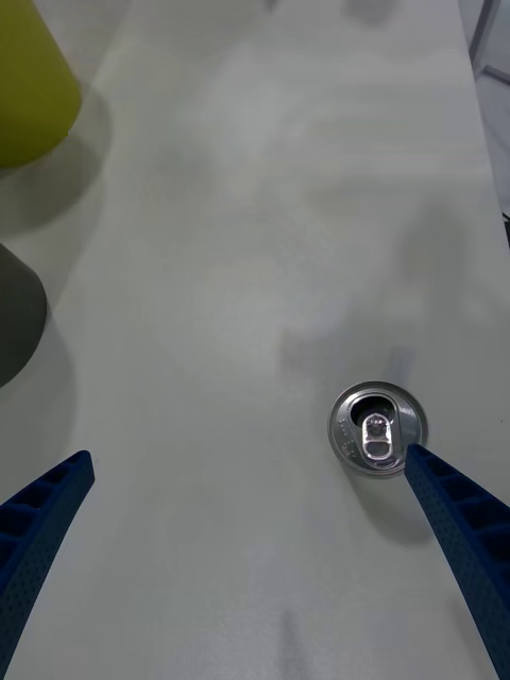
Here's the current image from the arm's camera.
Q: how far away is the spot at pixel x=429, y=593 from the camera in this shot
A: 278 mm
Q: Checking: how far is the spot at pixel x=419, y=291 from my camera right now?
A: 343 mm
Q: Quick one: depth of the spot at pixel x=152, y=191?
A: 434 mm
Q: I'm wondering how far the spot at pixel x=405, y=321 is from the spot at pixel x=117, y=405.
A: 256 mm
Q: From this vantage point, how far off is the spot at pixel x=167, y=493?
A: 337 mm
